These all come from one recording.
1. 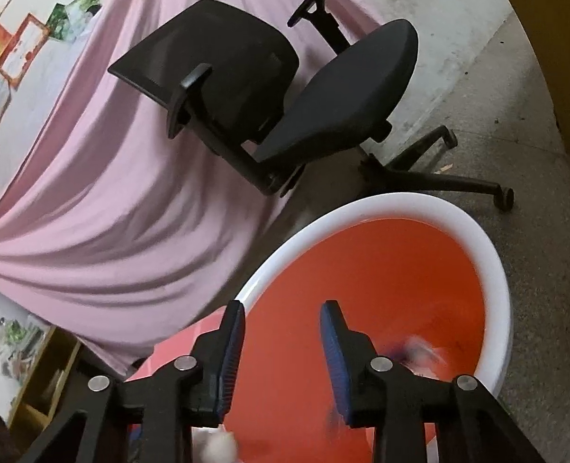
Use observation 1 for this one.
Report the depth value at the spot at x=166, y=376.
7 cm.
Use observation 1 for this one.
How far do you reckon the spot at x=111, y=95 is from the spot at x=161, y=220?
48 cm.
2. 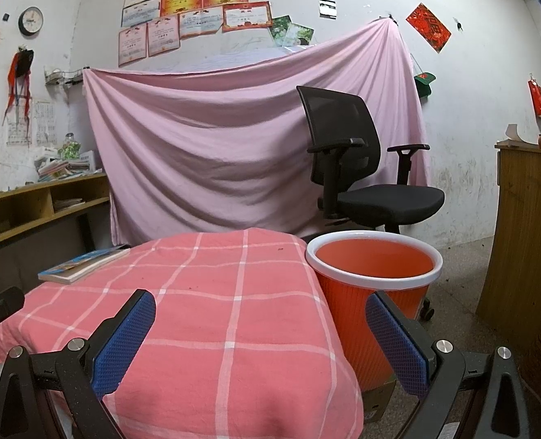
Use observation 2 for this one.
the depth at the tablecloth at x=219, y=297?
30 cm.
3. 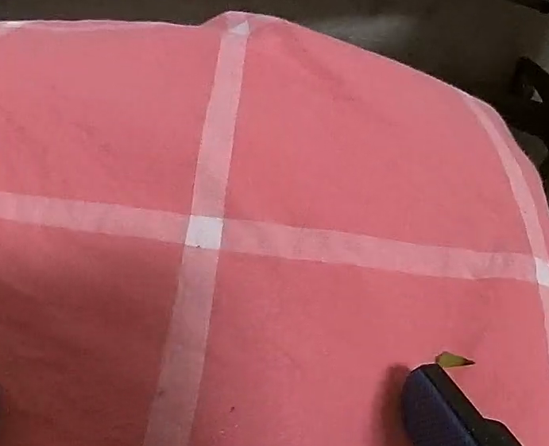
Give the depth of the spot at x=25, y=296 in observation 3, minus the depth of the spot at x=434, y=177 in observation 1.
-60 cm.
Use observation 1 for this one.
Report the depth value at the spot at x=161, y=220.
95 cm.
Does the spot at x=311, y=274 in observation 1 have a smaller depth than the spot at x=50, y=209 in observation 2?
Yes.
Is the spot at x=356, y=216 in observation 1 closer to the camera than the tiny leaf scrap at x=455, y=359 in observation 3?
No.
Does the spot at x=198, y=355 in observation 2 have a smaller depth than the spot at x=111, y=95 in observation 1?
Yes.
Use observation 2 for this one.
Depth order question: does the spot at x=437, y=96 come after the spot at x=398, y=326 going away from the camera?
Yes.
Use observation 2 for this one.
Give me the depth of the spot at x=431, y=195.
82 cm.
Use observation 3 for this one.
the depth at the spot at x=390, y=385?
11 cm.
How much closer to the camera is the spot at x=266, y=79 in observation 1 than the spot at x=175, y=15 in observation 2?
23 cm.
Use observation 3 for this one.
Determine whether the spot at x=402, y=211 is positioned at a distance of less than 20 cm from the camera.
Yes.
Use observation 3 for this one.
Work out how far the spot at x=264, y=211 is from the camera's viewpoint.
13 cm.
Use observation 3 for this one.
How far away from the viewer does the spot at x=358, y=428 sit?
10 cm.
